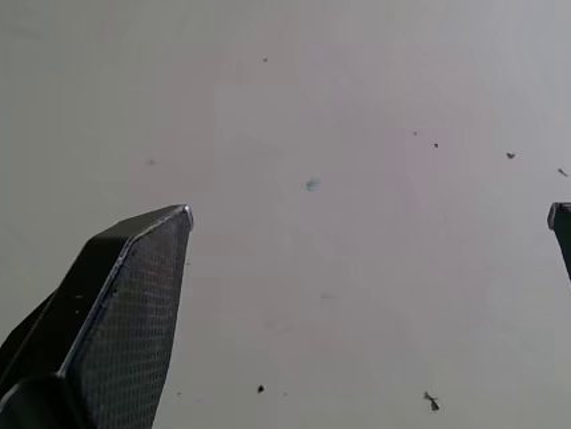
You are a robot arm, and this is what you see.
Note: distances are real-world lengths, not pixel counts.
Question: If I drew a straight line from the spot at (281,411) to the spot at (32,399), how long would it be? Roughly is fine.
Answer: 10 centimetres.

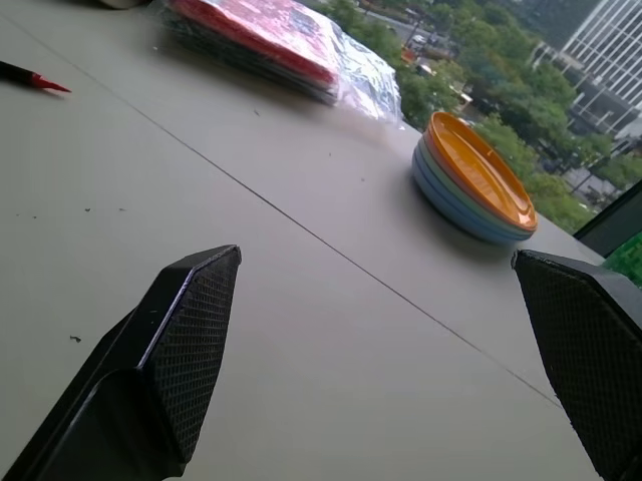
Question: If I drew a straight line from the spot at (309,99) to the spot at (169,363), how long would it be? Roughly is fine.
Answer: 50 centimetres.

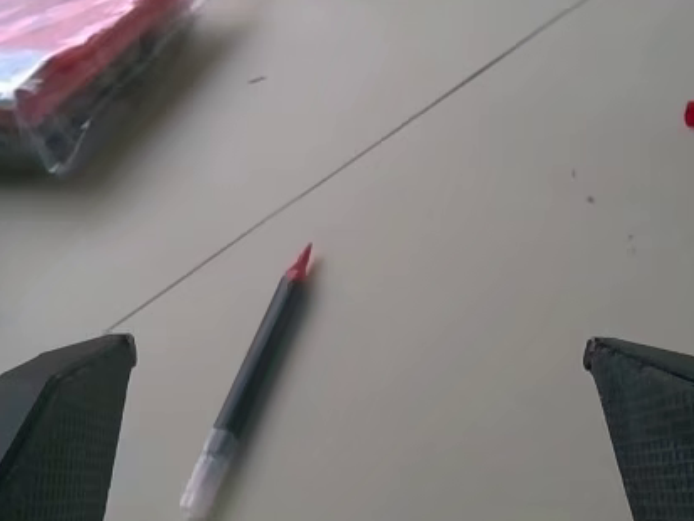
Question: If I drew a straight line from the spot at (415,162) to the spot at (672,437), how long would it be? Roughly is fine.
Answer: 26 centimetres.

